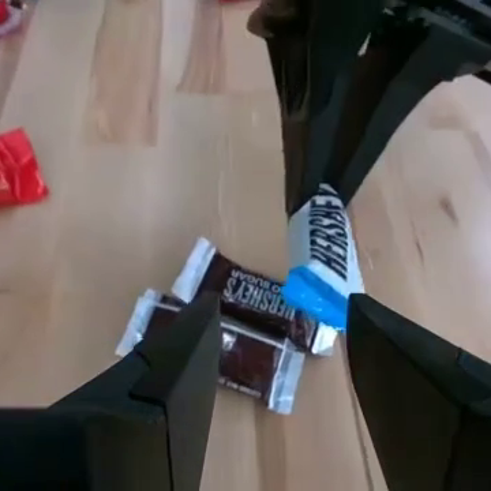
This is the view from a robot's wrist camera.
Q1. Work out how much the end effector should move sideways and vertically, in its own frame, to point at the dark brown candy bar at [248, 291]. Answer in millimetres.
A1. 12 to the left, 37 down

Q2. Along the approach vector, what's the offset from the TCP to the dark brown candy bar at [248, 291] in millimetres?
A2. 87

